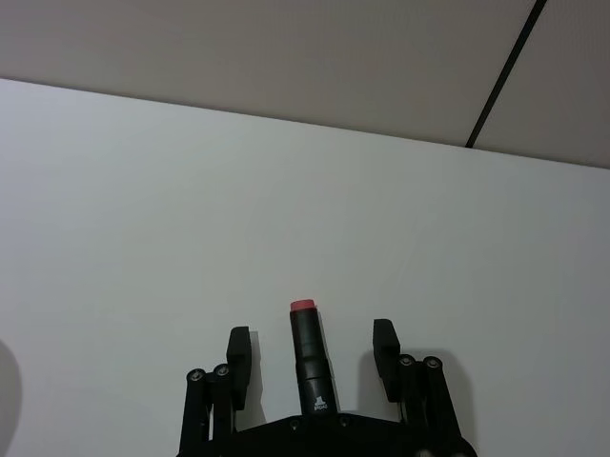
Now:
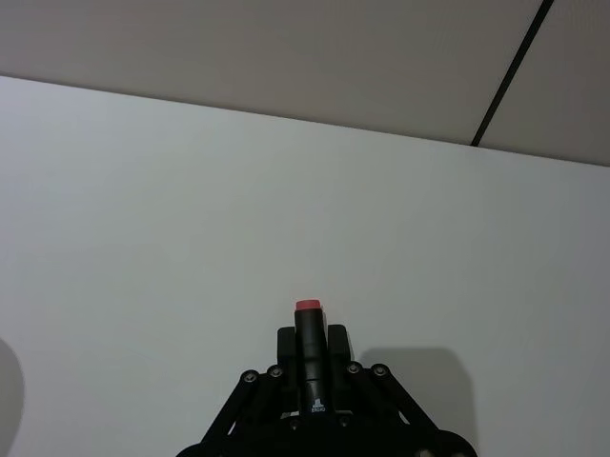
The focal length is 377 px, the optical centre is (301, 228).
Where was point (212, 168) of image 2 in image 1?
[211, 169]
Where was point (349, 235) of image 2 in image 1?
[347, 236]
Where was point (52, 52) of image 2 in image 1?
[52, 55]
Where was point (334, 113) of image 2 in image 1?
[331, 116]
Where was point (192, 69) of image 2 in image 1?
[191, 71]
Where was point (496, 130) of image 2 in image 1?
[491, 131]
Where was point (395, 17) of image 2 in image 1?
[391, 21]
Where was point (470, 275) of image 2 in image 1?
[466, 275]
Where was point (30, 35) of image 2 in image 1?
[30, 38]
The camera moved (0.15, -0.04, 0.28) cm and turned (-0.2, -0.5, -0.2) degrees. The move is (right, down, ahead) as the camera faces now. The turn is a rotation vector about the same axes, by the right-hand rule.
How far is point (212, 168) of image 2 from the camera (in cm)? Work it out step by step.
In image 1: (211, 169)
Lens distortion: small
With the camera's turn undone = (211, 169) rotated by (0.2, 0.5, 0.2) degrees = (215, 167)
Disparity in x = 215 - 212 = 3 px, too small to triangulate
Depth by eye ≈ 23.9 cm
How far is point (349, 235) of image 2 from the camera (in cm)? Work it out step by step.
In image 1: (347, 236)
Lens distortion: small
With the camera's turn undone = (347, 236) rotated by (0.2, 0.5, 0.2) degrees = (350, 235)
Disparity in x = 350 - 349 = 1 px, too small to triangulate
Depth by eye ≈ 21.4 cm
